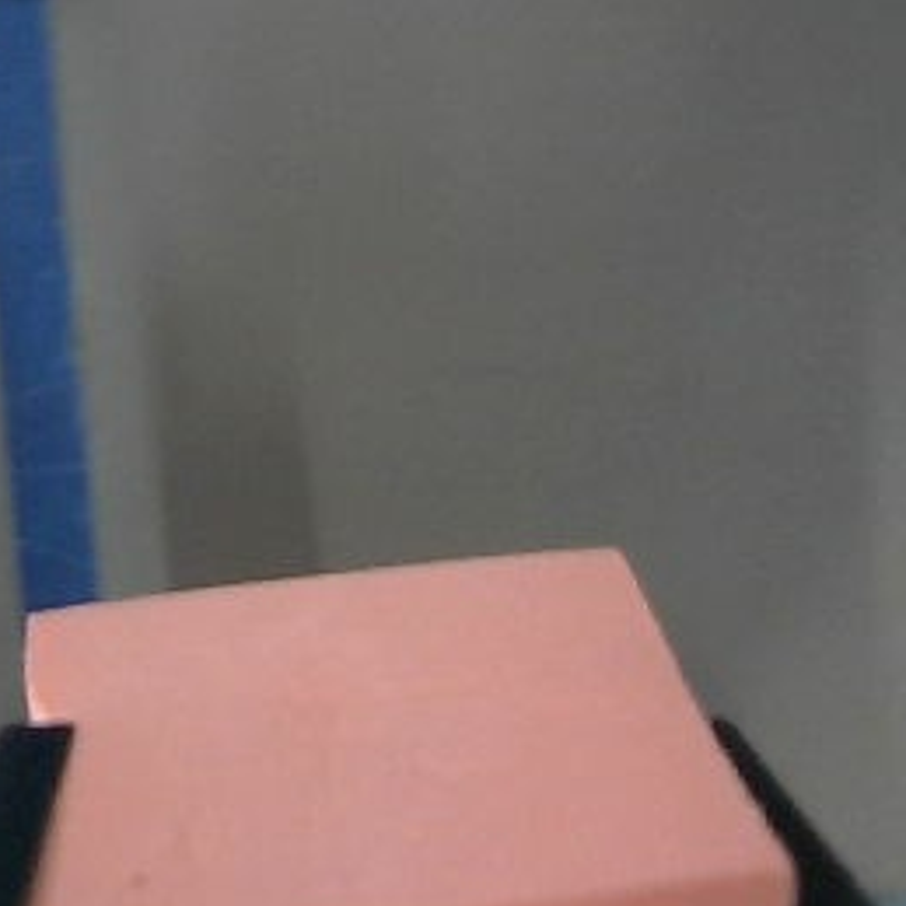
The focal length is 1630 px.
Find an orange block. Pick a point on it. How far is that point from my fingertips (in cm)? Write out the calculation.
Where the fingertips would meet: at (362, 808), depth ~ 16.0 cm
Orange block: at (400, 809), depth ~ 13.4 cm
Forward = object depth - fingertip depth = 13.4 - 16.0 = -2.6 cm
Right of the fingertips ~ 0.1 cm
Down from the fingertips ~ -0.9 cm
Distance = sqrt(forward**2 + right**2 + down**2) = sqrt((-2.6)**2 + 0.1**2 + (-0.9)**2) = 2.8 cm
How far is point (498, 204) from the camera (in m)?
0.20
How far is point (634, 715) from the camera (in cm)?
14.6
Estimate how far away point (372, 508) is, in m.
0.21
